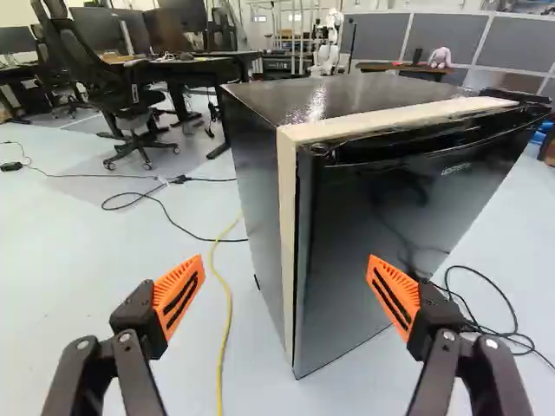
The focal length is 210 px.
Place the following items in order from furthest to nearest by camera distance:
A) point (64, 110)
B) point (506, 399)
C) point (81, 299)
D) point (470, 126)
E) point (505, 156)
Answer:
point (64, 110) → point (81, 299) → point (505, 156) → point (470, 126) → point (506, 399)

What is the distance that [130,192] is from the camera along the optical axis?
1.601 metres

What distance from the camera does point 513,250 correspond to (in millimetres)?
1127

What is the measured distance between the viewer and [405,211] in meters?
0.300

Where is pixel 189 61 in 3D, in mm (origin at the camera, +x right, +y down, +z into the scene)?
(-736, -1189, 1563)

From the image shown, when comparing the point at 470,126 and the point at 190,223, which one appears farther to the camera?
the point at 190,223

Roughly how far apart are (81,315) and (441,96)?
1396 millimetres

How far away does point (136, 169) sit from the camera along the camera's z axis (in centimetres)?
191.0

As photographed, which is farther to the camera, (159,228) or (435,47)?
(435,47)

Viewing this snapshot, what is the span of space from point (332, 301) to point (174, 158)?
2241mm

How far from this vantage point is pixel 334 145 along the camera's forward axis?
0.658ft

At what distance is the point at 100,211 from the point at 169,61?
1219mm

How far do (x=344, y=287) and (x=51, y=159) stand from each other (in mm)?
3182

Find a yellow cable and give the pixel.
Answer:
[229,314]

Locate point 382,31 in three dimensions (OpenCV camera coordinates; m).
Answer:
(1.226, -2.336, 2.556)

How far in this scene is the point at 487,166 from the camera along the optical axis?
33.4cm

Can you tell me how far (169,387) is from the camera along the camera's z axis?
0.674 metres

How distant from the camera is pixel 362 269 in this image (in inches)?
14.09
